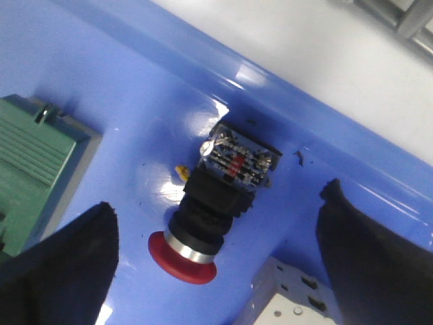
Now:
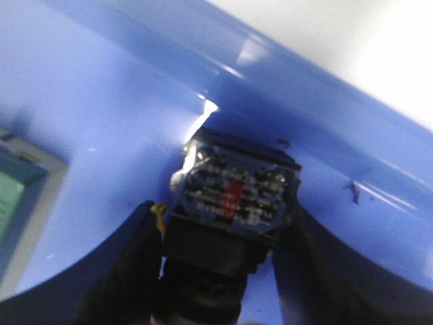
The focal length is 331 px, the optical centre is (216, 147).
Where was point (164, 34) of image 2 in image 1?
[169, 47]
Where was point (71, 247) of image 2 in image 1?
[101, 196]
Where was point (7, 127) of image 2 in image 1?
[61, 109]
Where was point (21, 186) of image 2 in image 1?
[75, 143]
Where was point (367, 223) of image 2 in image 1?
[309, 180]
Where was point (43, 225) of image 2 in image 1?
[82, 180]
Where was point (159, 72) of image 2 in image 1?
[166, 72]
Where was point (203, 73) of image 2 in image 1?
[195, 72]
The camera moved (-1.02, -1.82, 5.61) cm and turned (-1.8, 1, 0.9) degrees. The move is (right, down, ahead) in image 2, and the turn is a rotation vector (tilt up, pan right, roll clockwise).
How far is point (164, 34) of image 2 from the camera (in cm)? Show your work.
In image 1: (169, 47)
Lens distortion: small
Without the rotation = (169, 47) rotated by (1.8, -1, -0.9) degrees = (161, 36)
Shift in x = 161 - 164 = -3 px, too small to triangulate
Depth ~ 10.5 cm
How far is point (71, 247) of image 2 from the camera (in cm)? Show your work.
In image 1: (101, 196)
Lens distortion: small
Without the rotation = (101, 196) rotated by (1.8, -1, -0.9) degrees = (96, 188)
Shift in y = 188 - 247 = -59 px
Pixels from centre = 188 - 147 = 41 px
Depth = (focal length * move down - pixels from centre * move ahead) / shift = (331 * (-1.82) - 41 * 5.61) / (-59) = (-602.42 - 230.01) / (-59) = -832.43 / (-59) = 14.1 cm
